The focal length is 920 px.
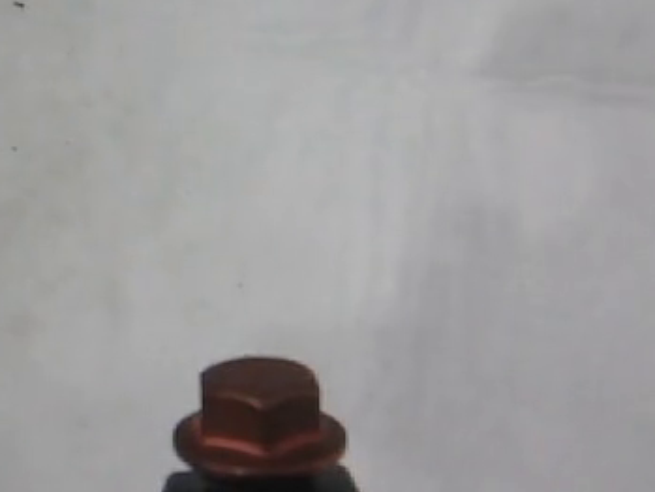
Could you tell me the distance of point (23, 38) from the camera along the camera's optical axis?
10.01 inches

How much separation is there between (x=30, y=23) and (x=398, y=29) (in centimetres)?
10.3

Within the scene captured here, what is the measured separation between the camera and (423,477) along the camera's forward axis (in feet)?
0.794

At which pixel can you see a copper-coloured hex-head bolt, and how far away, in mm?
[258,419], 98 mm

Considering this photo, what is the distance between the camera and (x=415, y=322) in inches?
9.79

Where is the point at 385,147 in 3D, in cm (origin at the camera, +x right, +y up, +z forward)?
(1.6, 2.7, 25.6)

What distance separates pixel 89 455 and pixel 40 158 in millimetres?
82

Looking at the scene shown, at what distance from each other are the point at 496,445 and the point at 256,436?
157 mm

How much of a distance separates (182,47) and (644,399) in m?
0.156

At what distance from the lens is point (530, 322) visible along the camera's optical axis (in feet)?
0.821

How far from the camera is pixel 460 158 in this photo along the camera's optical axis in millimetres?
256

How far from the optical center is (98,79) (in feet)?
0.833

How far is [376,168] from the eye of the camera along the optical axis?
10.03 inches

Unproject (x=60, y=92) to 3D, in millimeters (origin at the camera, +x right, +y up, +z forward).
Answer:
(-74, 43, 253)

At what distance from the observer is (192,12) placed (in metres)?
0.258
